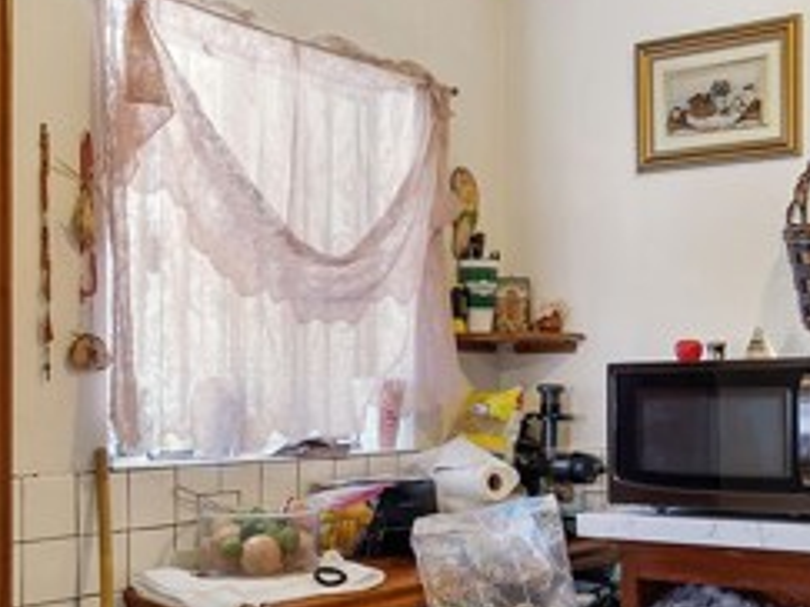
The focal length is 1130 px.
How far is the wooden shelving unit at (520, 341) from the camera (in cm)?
298.8
